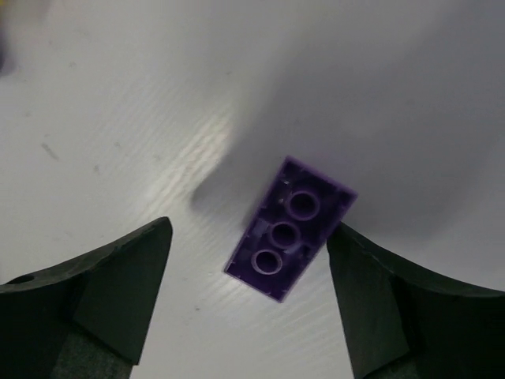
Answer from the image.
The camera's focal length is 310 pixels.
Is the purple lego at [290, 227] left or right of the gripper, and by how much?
Right: 19 mm

